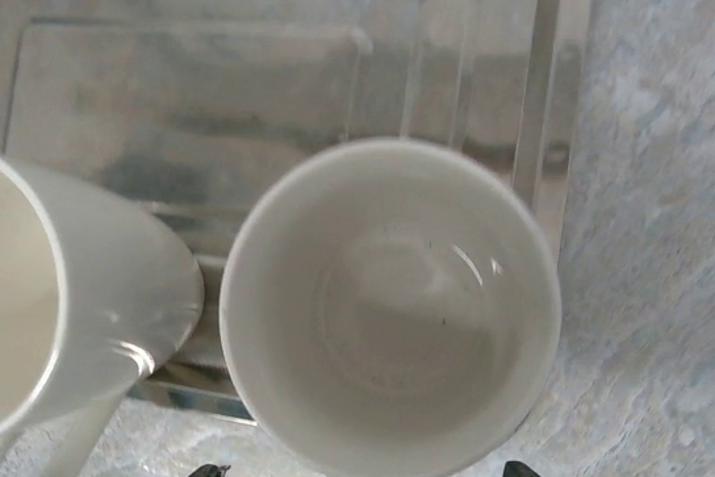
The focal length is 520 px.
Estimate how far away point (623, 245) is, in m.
0.200
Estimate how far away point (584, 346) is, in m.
0.202
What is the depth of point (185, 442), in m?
0.230
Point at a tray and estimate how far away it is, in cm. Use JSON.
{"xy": [191, 80], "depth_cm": 23.4}
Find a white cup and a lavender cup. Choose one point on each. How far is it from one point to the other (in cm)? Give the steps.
White cup: at (5, 291), depth ≈ 18.8 cm
Lavender cup: at (389, 310), depth ≈ 21.4 cm
Offset in the image plane ≈ 14.4 cm
Depth offset = 21.4 - 18.8 = 2.6 cm
Straight-line distance = √(offset in the image plane² + depth offset²) = √(14.4² + 2.6²) = 14.6 cm
